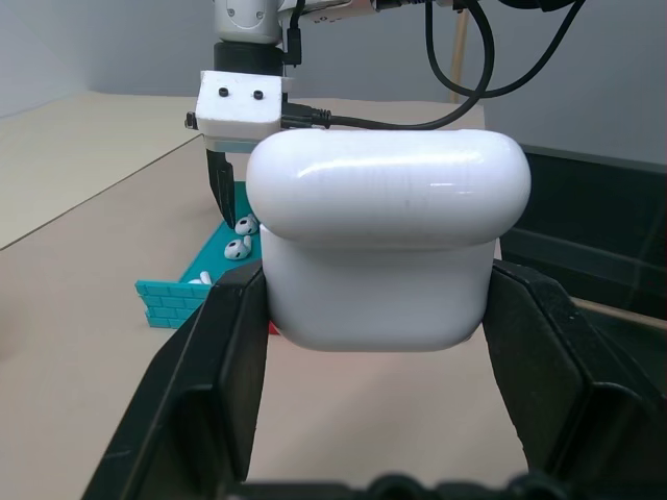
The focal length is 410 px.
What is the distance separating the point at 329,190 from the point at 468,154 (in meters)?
0.025

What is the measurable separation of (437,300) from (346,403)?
0.454ft

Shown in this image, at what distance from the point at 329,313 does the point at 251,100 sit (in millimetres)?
185

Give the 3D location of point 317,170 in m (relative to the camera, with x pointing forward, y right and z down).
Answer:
(0.069, -0.002, -0.014)

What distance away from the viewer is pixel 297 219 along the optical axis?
71mm

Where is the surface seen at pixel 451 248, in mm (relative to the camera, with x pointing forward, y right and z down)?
(77, 22, -1)

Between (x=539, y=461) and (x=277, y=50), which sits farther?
(x=277, y=50)

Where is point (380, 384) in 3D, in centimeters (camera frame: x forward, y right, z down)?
(21.4, 2.6, 6.9)

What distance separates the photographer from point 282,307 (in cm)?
8.9

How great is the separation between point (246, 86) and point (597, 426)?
235 millimetres

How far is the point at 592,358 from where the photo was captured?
0.061 m

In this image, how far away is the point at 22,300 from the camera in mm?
289

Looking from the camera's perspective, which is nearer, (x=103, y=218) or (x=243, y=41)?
(x=243, y=41)

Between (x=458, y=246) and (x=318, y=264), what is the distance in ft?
0.089

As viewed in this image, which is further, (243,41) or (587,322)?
(243,41)

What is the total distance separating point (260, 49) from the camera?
274mm

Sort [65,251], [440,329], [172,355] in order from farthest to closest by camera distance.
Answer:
[65,251] > [440,329] > [172,355]

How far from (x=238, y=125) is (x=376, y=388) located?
0.162 m

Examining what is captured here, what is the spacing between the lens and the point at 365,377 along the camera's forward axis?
21.9 centimetres

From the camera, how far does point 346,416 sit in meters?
0.199

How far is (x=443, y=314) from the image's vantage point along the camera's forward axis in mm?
85

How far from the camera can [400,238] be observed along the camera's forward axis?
0.073 metres

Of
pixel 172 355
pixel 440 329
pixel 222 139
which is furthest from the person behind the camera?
pixel 222 139
